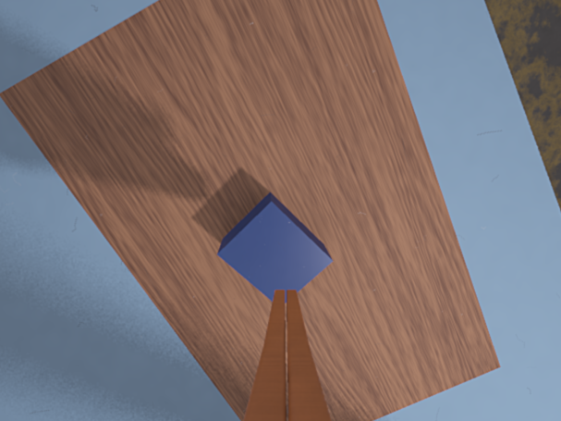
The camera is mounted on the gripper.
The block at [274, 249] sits 16.8 centimetres from the camera.
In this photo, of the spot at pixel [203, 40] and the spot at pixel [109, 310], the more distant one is the spot at pixel [109, 310].
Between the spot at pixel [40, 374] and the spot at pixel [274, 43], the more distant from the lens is the spot at pixel [40, 374].
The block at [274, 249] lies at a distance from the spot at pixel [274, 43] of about 12.0 centimetres.
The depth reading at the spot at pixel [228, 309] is 20.8 centimetres.
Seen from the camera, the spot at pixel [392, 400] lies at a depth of 24.3 centimetres.
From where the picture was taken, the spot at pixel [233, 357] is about 22.0 centimetres away.
